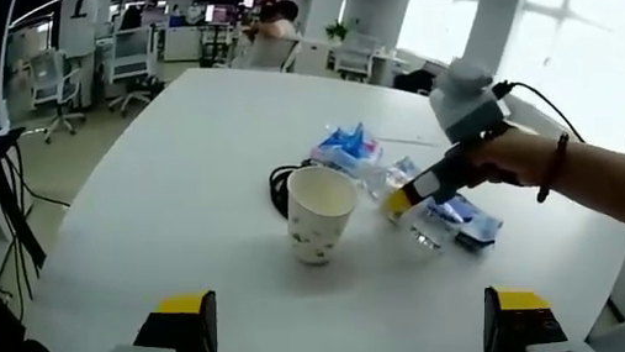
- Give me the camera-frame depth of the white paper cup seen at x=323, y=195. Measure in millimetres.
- 260 millimetres.
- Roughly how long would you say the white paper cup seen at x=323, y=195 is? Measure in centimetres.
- 9.8 centimetres.
